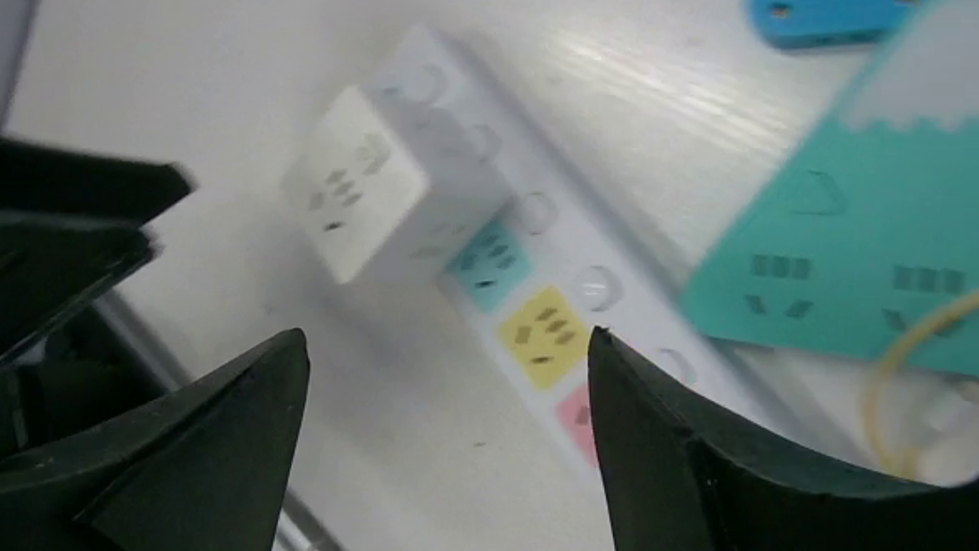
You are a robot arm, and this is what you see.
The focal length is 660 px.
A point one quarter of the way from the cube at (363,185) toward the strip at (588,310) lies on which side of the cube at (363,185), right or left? right
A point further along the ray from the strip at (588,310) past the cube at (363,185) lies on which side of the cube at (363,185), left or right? left
